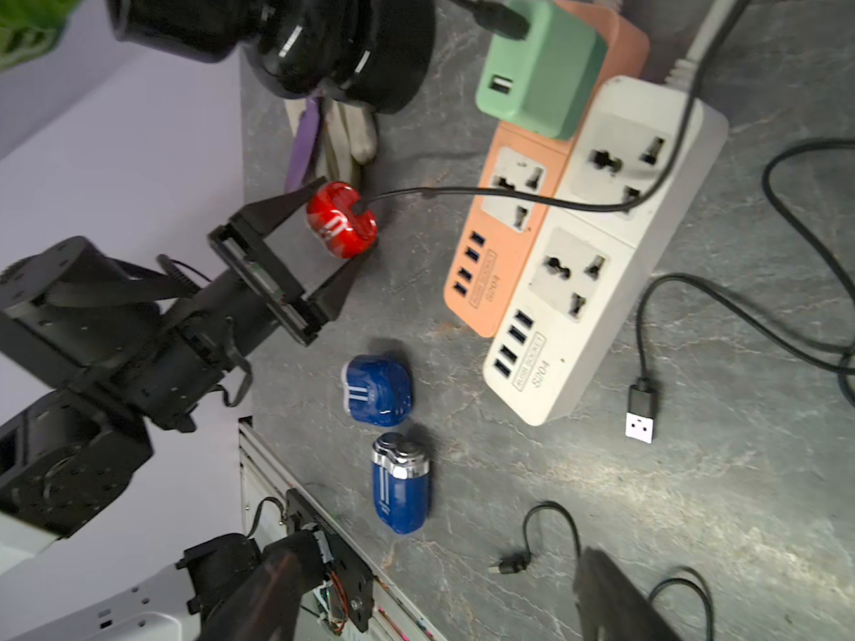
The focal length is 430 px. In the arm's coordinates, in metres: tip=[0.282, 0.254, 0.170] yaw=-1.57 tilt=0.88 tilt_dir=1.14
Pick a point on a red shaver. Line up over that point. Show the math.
Red shaver: at (343, 220)
Where the gripper would land: (687, 419)
Error right in the picture ≈ -0.237 m
Error up in the picture ≈ 0.102 m
Picture right, in the arm's axes = (cos(yaw), sin(yaw)) = (cos(-1.57), sin(-1.57)) = (0.001, -1.000)
Picture up, in the arm's axes = (-sin(yaw), cos(yaw)) = (1.000, 0.001)
Move = error right * picture right + error up * picture up = -0.237 * (0.001, -1.000) + 0.102 * (1.000, 0.001) = (0.102, 0.237) m
Goal = tip + move = (0.282, 0.254) + (0.102, 0.237) = (0.384, 0.491) m
Length of the move = sqrt(0.102^2 + 0.237^2) = 0.258 m
Lined up to begin with (within 0.02 m)? 0.258 >= 0.02, so no
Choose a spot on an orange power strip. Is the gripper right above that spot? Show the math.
Orange power strip: at (501, 243)
Where the gripper would land: (687, 419)
Error right in the picture ≈ -0.089 m
Error up in the picture ≈ 0.080 m
Picture right, in the arm's axes = (cos(yaw), sin(yaw)) = (cos(-1.57), sin(-1.57)) = (0.001, -1.000)
Picture up, in the arm's axes = (-sin(yaw), cos(yaw)) = (1.000, 0.001)
Move = error right * picture right + error up * picture up = -0.089 * (0.001, -1.000) + 0.080 * (1.000, 0.001) = (0.080, 0.089) m
Goal = tip + move = (0.282, 0.254) + (0.080, 0.089) = (0.362, 0.343) m
Length of the move = sqrt(0.080^2 + 0.089^2) = 0.120 m
Lined up (within 0.02 m)? 0.120 >= 0.02, so no
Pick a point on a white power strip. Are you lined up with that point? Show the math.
White power strip: at (606, 274)
Where the gripper would land: (687, 419)
Error right in the picture ≈ -0.028 m
Error up in the picture ≈ 0.064 m
Picture right, in the arm's axes = (cos(yaw), sin(yaw)) = (cos(-1.57), sin(-1.57)) = (0.001, -1.000)
Picture up, in the arm's axes = (-sin(yaw), cos(yaw)) = (1.000, 0.001)
Move = error right * picture right + error up * picture up = -0.028 * (0.001, -1.000) + 0.064 * (1.000, 0.001) = (0.064, 0.028) m
Goal = tip + move = (0.282, 0.254) + (0.064, 0.028) = (0.346, 0.282) m
Length of the move = sqrt(0.064^2 + 0.028^2) = 0.070 m
Lined up (within 0.02 m)? 0.070 >= 0.02, so no
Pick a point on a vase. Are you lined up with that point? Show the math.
Vase: at (324, 24)
Where the gripper would land: (687, 419)
Error right in the picture ≈ -0.184 m
Error up in the picture ≈ 0.201 m
Picture right, in the arm's axes = (cos(yaw), sin(yaw)) = (cos(-1.57), sin(-1.57)) = (0.001, -1.000)
Picture up, in the arm's axes = (-sin(yaw), cos(yaw)) = (1.000, 0.001)
Move = error right * picture right + error up * picture up = -0.184 * (0.001, -1.000) + 0.201 * (1.000, 0.001) = (0.201, 0.184) m
Goal = tip + move = (0.282, 0.254) + (0.201, 0.184) = (0.483, 0.438) m
Length of the move = sqrt(0.201^2 + 0.184^2) = 0.273 m
Lined up (within 0.02 m)? 0.273 >= 0.02, so no
